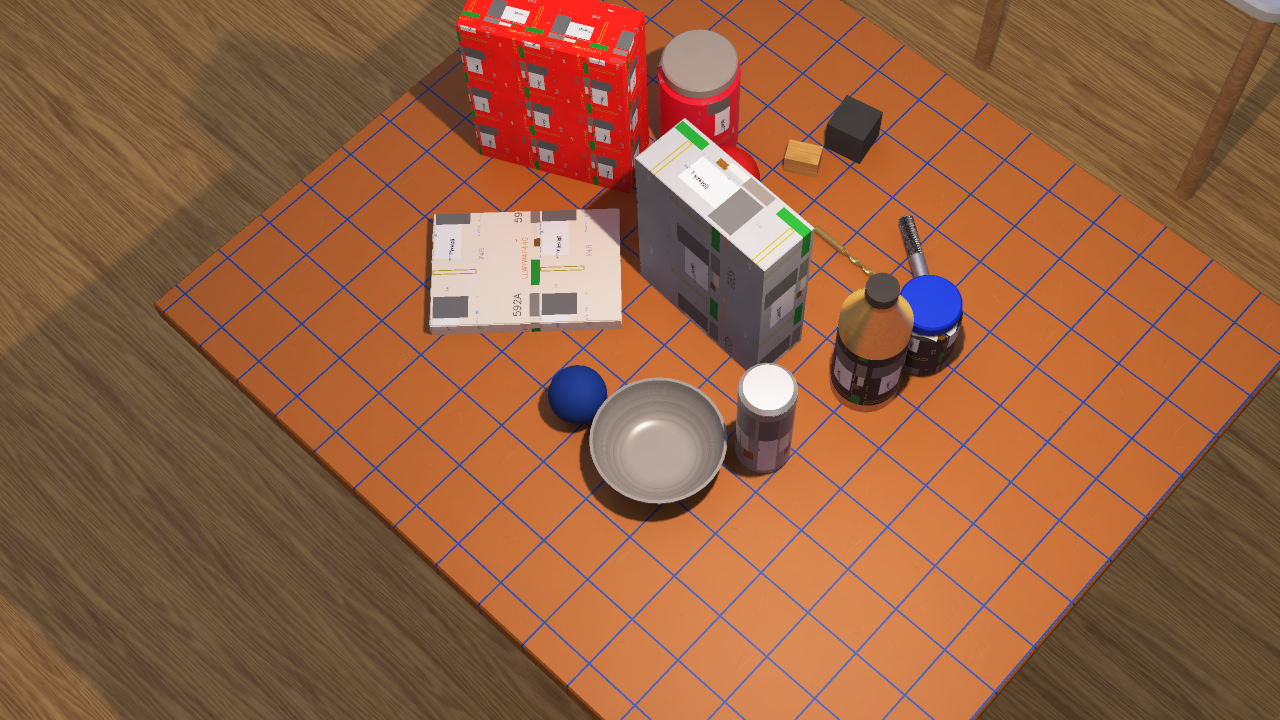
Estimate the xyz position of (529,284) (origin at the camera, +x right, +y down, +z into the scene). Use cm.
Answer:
(-11.0, -7.5, 172.7)

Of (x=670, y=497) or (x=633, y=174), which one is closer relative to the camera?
(x=670, y=497)

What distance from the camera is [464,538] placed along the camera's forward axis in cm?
162.5

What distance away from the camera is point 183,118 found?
276.9 cm

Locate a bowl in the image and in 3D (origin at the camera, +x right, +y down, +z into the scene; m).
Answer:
(658, 440), at (0.018, 0.077, 1.661)

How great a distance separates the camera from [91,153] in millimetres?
2743

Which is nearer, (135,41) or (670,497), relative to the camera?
(670,497)

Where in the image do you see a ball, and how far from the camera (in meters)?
(577,394), 1.630 meters

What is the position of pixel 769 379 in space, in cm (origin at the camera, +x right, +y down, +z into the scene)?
(11.5, 1.7, 154.3)

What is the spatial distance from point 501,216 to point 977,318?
48.8 centimetres

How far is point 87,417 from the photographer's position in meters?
2.532

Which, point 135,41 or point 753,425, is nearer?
point 753,425

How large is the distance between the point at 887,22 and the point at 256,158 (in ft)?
3.398

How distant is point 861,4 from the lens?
9.313 feet

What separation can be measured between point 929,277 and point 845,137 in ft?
0.720

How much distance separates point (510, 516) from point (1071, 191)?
666 mm

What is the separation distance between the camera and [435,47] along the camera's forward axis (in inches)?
111.05

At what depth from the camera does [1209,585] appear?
7.783 feet

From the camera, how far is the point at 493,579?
1606mm
